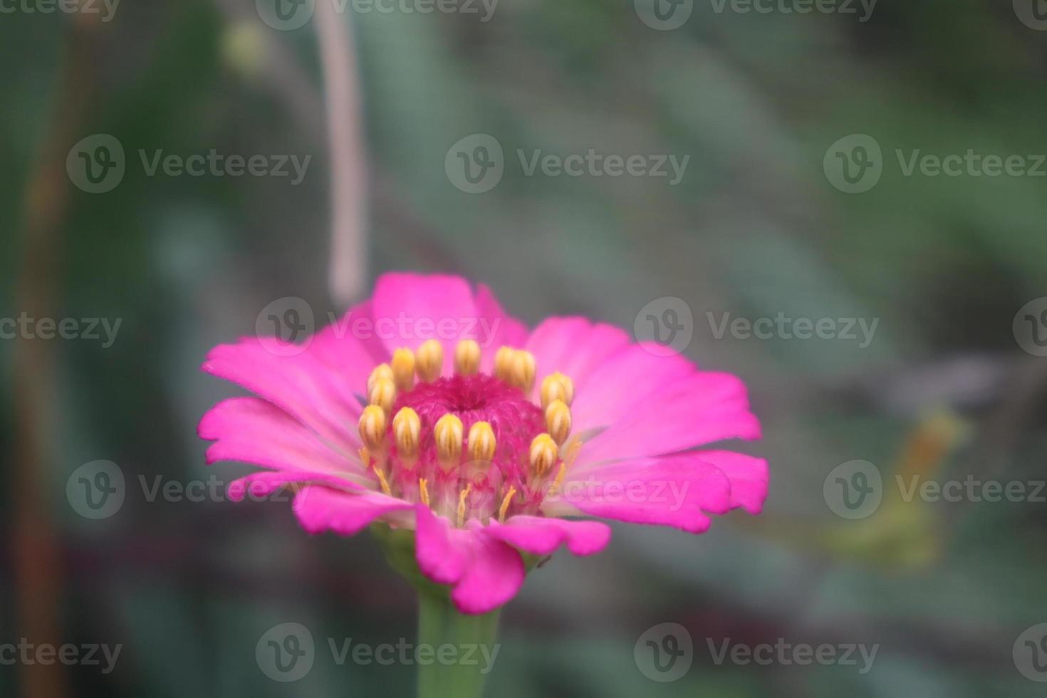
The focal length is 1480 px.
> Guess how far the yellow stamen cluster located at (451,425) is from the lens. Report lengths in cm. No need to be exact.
The camera is 16 cm from the yellow stamen cluster located at (451,425).
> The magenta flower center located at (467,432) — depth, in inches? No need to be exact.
Roughly 6 in.
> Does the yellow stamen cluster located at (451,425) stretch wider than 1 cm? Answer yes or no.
Yes.
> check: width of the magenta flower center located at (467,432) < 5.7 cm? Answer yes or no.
Yes.
